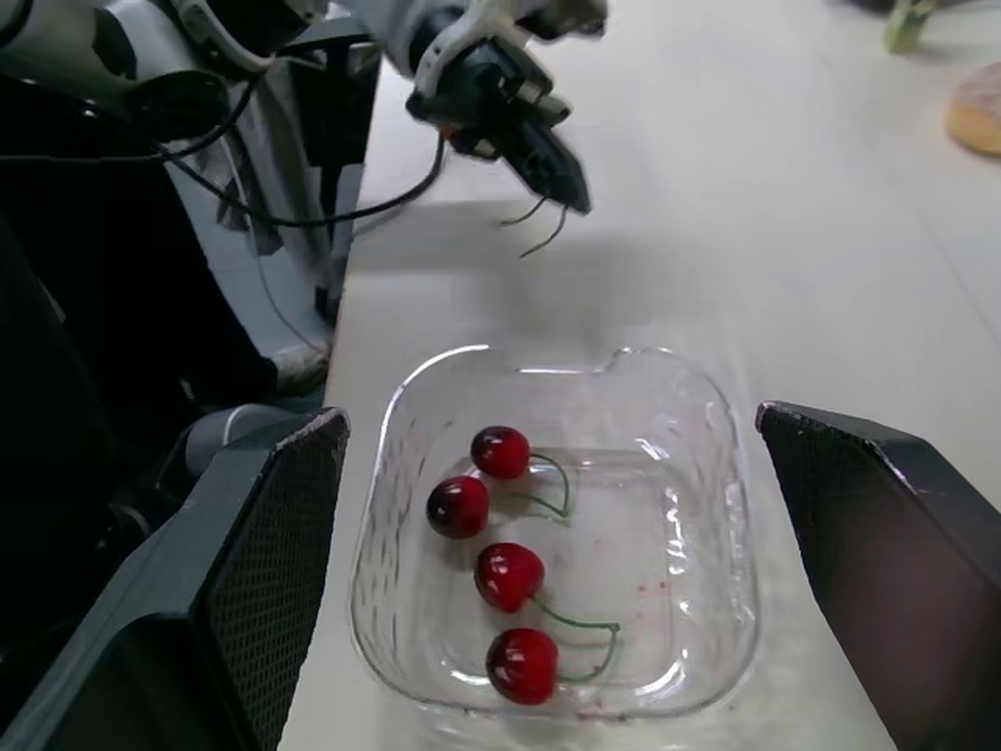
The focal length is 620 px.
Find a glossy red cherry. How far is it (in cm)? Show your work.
Pixel: (523, 656)
Endpoints: (487, 667), (556, 667)
Apparent size = 556 - 487 = 69 px
True size ≈ 2.8 cm
Depth = focal length · true size / apparent size = 620 · 2.8 / 69 = 25.2 cm
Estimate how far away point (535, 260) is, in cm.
41.0
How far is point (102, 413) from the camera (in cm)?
32.4
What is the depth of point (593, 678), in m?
0.262
